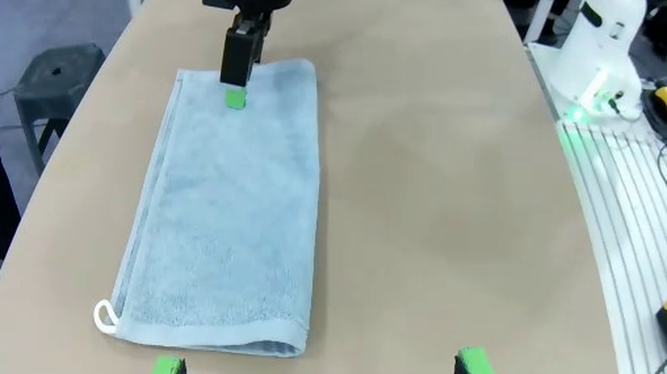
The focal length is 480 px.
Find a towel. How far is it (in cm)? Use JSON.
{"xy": [214, 277], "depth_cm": 40.7}
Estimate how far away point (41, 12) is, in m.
2.205
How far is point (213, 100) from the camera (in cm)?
53.0
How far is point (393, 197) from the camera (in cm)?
46.9
